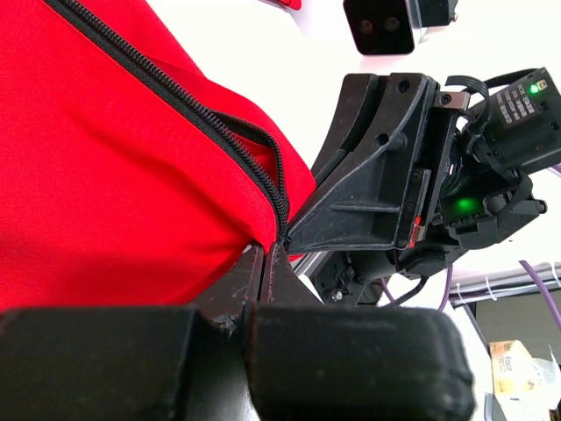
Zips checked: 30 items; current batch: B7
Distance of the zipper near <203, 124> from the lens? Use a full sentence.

Measured from the camera, the zipper near <203, 124> is 131 mm away.

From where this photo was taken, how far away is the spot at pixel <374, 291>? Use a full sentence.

In this image, the depth of the spot at pixel <374, 291> is roughly 496 mm.

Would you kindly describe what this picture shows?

A red fabric item with a black zipper is held at the tips of dark gripper fingers, with another black robotic gripper showing small green lights beside it, above a white surface.

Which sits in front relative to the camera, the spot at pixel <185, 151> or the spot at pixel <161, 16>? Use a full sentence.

Of the spot at pixel <161, 16> and the spot at pixel <185, 151>, the one nearer the lens is the spot at pixel <185, 151>.

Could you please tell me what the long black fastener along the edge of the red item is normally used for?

It is a zipper, which is normally used to open and close an item such as a bag or a piece of clothing.

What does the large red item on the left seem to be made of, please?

It seems to be made of fabric.

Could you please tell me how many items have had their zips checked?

30 items have had their zips checked.

